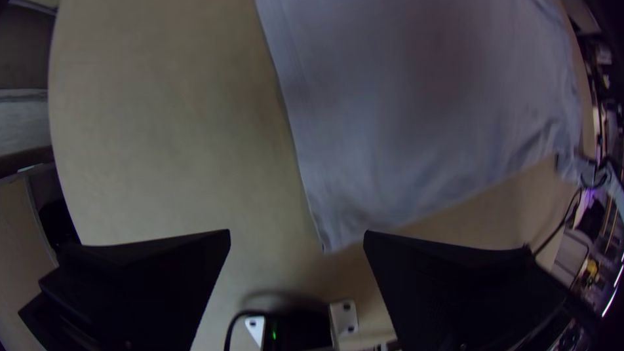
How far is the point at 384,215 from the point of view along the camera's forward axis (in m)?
0.182

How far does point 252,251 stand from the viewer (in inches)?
6.99

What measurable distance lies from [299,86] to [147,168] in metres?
0.144

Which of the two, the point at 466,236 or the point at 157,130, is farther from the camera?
the point at 466,236

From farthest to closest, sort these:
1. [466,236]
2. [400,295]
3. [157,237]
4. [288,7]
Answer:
[466,236], [157,237], [288,7], [400,295]

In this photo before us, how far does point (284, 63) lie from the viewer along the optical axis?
154 millimetres

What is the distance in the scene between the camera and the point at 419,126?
17.1cm

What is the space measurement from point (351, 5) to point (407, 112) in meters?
0.102

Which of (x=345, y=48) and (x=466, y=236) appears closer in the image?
(x=345, y=48)

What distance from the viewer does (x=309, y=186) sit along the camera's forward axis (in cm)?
17.2

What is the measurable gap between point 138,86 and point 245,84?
0.102 meters

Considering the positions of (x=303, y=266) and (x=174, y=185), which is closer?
(x=174, y=185)

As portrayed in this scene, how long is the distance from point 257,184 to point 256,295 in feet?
0.352

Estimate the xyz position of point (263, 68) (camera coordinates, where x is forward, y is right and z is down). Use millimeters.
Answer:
(153, -35, -80)

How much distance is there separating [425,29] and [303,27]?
112mm

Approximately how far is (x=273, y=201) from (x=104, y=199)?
0.589 feet

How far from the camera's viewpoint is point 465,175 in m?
0.183

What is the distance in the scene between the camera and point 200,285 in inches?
2.87

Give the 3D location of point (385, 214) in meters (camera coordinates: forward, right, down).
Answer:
(0.182, 0.062, 0.032)

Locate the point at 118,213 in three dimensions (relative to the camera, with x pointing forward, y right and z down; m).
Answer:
(0.160, -0.190, 0.038)

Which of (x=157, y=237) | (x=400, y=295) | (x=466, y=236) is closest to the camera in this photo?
(x=400, y=295)

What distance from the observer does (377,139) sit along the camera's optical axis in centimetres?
17.0

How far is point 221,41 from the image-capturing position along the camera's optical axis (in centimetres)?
14.5
